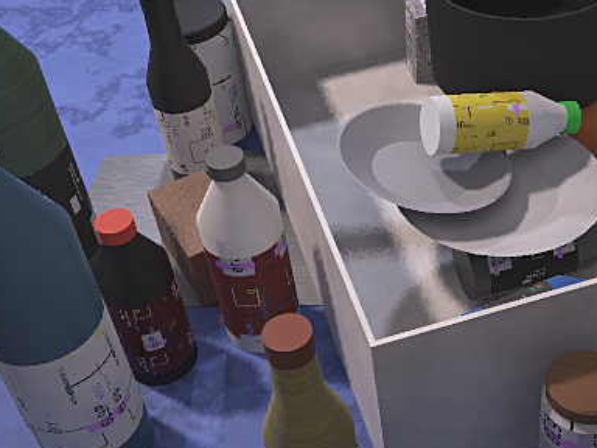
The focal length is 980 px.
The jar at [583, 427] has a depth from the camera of 649 millimetres.
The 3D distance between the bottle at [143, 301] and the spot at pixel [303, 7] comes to 487 millimetres.
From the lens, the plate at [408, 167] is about 889 millimetres away.
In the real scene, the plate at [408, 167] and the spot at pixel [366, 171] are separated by 44 millimetres, point to point.
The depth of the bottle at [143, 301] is 795 millimetres.
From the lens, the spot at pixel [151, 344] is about 827 millimetres away.
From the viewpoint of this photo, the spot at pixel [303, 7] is 1145 millimetres away.
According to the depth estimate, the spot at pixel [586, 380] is 657 millimetres from the camera.
